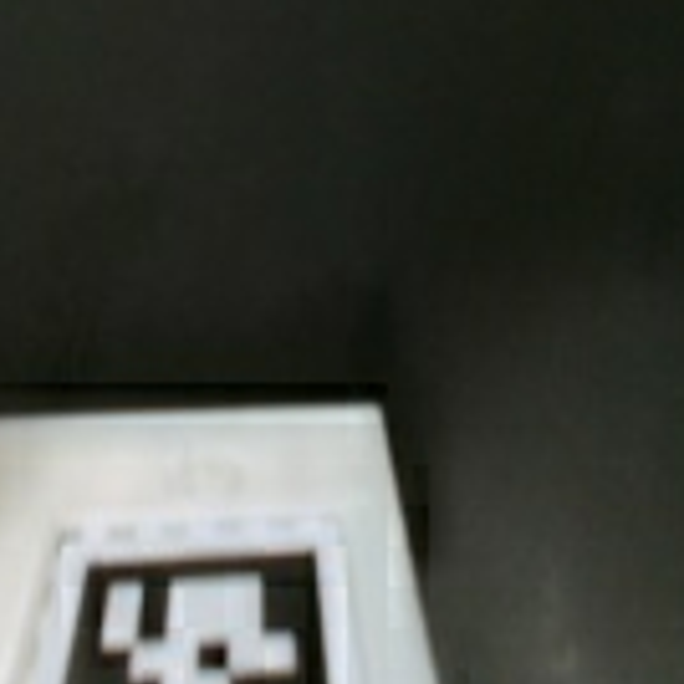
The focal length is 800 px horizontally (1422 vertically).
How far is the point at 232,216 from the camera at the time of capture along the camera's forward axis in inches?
3.56

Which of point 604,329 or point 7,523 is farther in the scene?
point 604,329

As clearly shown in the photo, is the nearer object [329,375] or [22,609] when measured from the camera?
[22,609]

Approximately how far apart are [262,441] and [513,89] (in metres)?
0.035

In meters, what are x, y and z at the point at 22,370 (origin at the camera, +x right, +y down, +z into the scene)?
(-0.037, 0.002, 0.092)

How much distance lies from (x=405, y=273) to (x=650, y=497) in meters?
0.033

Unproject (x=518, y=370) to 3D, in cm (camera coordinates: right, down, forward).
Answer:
(2.0, 0.2, 9.6)

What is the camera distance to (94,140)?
0.288ft

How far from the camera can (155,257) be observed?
9.1 cm

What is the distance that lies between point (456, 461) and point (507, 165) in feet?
0.067

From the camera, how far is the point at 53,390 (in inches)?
3.64

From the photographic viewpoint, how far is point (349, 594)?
68 millimetres

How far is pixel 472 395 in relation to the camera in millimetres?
96

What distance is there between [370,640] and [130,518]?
0.077ft

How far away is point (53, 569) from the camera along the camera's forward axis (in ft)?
0.226

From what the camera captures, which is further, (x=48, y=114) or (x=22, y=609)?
(x=48, y=114)

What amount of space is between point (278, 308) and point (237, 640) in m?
0.032

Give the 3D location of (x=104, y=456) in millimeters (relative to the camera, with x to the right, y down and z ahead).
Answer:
(-24, 6, 79)

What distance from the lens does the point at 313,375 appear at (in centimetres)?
9.4

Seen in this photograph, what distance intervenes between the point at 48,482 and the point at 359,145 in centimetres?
3.9

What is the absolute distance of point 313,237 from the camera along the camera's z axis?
91 millimetres
